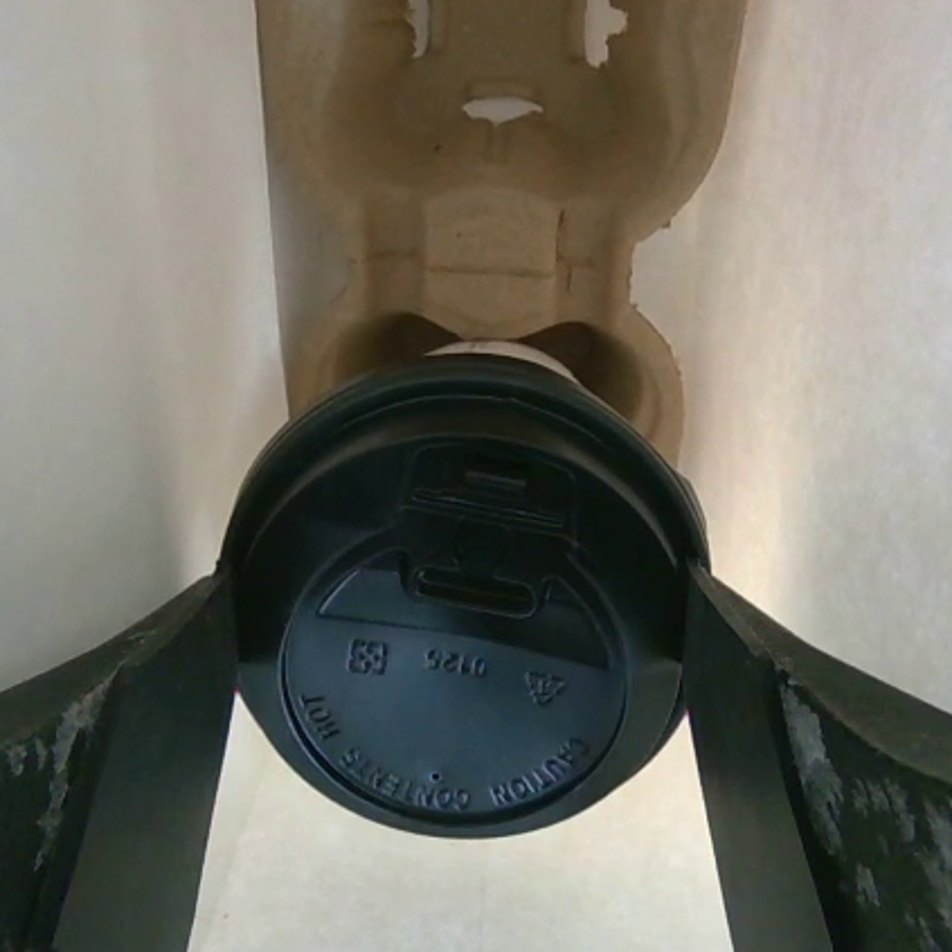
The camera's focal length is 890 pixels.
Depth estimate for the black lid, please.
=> Approx. 14.0 centimetres.
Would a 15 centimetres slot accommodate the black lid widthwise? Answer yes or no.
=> Yes.
